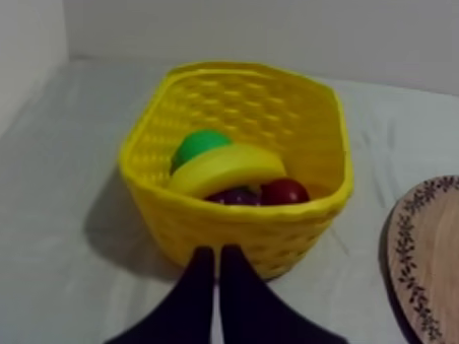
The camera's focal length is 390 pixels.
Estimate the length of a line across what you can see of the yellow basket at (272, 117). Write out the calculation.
Actual size ~ 17.9 cm
Edge pixels: (120, 149), (352, 185)
Size in the image = sqrt((352 - 120)**2 + (185 - 149)**2) = 235 px
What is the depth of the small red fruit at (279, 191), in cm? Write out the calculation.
Actual size ~ 4.1 cm
Edge pixels: (261, 193), (305, 190)
Size in the image = sqrt((305 - 261)**2 + (193 - 190)**2) = 44 px
Distance from the camera = focal length * actual size / size in the image = 390 * 4.1 / 44 = 36.3 cm
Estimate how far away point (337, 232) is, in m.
0.372
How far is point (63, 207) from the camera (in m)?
0.391
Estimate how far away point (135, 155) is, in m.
0.322
